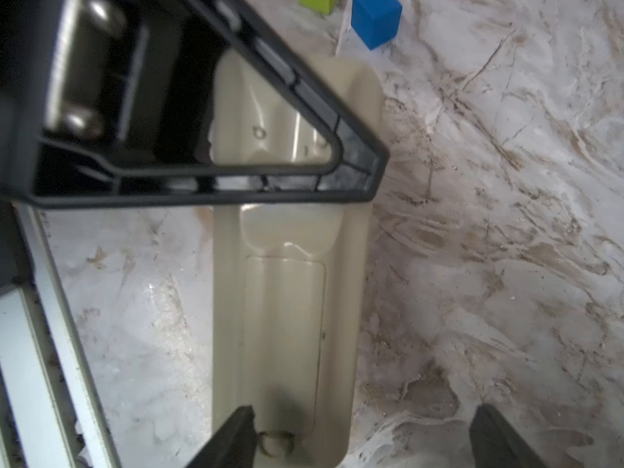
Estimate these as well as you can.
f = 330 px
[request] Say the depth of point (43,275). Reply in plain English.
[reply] Looks like 249 mm.
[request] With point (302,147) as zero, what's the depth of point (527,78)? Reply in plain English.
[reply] Around 179 mm deeper.
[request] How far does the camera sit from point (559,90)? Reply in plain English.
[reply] I'd estimate 267 mm.
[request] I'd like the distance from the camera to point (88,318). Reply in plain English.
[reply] It's about 239 mm away.
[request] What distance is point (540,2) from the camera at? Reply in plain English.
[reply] It's roughly 295 mm from the lens.
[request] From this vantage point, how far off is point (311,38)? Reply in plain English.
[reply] Looks like 293 mm.
